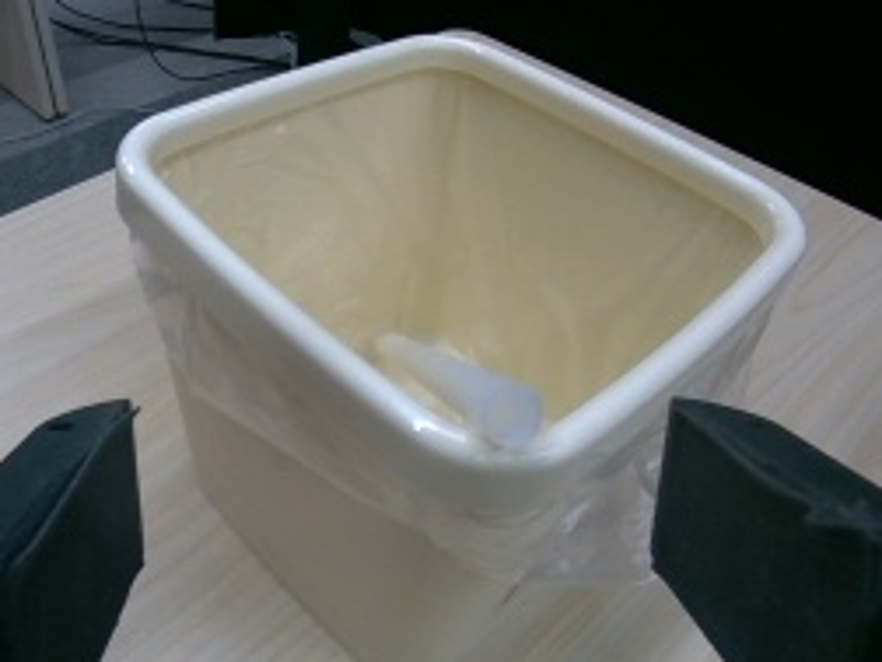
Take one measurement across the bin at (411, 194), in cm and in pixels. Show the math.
Actual size ≈ 20.4 cm
Edges: (186, 426), (804, 245)
Apparent size = √((804 − 186)² + (426 − 245)²) = 644 px
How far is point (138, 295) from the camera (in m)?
0.39
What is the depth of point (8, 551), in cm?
6.6
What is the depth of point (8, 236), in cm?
41.9
